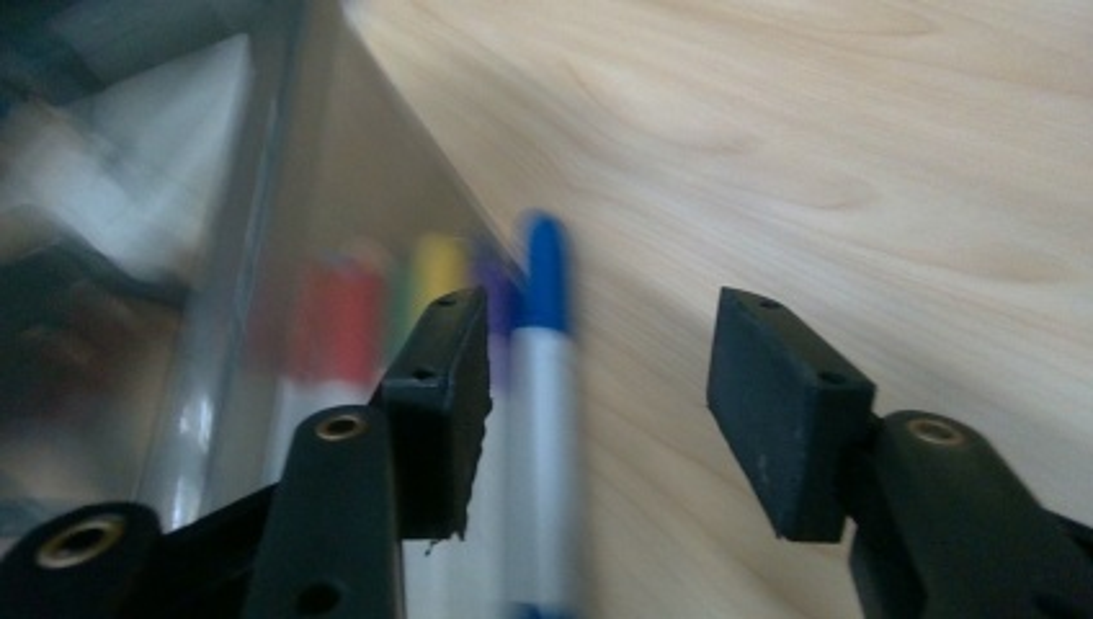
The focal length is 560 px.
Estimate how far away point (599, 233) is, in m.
0.205
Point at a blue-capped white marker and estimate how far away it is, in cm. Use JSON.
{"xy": [545, 519], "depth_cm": 16.3}
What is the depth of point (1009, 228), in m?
0.154
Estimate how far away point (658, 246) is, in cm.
19.4
